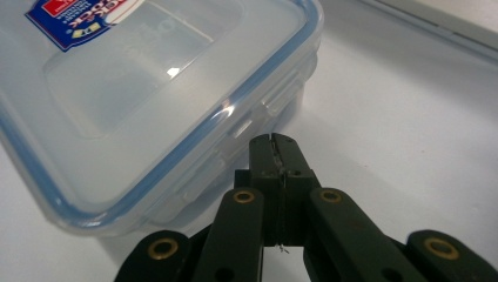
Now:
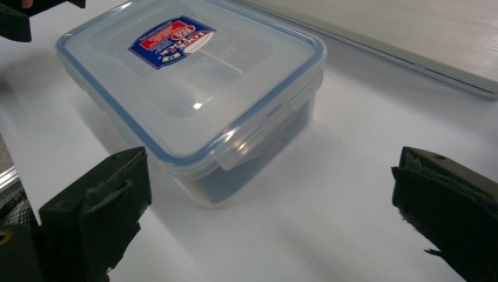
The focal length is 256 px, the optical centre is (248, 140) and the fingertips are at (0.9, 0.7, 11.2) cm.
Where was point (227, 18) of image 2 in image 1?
out of view
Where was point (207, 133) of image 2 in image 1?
[134, 166]
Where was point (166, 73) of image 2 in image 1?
[77, 59]
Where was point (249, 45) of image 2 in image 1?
[205, 8]
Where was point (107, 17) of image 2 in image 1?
out of view
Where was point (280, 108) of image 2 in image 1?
[248, 118]
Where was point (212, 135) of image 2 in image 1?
[140, 171]
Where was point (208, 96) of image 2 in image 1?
[138, 102]
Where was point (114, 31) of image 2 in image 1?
out of view
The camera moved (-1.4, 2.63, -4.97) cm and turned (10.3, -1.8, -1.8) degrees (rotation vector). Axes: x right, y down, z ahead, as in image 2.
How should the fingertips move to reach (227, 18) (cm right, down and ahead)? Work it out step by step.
Match in image 1: out of view, so can't triangulate
Depth by eye ≈ 18.9 cm
Right of the camera = (x - centre x) * depth / focal length = (227 - 248) * 18.9 / 256 = -1.6 cm
Down from the camera = (y - centre y) * depth / focal length = (18 - 140) * 18.9 / 256 = -9.0 cm
Offset = (right, down, depth) - fingertips = (-1.6, -9.0, 18.9) - (0.9, 0.7, 11.2) = (-2.5, -9.7, 7.7) cm
Would the fingertips close on that exact spot? no
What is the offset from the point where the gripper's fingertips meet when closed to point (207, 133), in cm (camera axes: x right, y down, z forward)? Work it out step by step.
Match in image 1: (134, 166)
Lens distortion: small
Corrected for the turn = (134, 166) rotated by (-10.3, 1.8, 1.8) degrees = (138, 210)
Parallax in y = 210 - 133 = 77 px
Pixels from centre = 210 - 140 = 70 px
Depth = (focal length * move down - pixels from centre * move ahead) / parallax = (256 * 2.63 - 70 * (-4.97)) / 77 = (673.28 - (-347.9)) / 77 = 1021.18 / 77 = 13.3 cm
Right of the camera = (x - centre x) * depth / focal length = (207 - 248) * 13.3 / 256 = -2.1 cm
Down from the camera = (y - centre y) * depth / focal length = (133 - 140) * 13.3 / 256 = -0.4 cm
Offset = (right, down, depth) - fingertips = (-2.1, -0.4, 13.3) - (0.9, 0.7, 11.2) = (-3.0, -1.1, 2.1) cm
Would the fingertips close on that exact spot? no
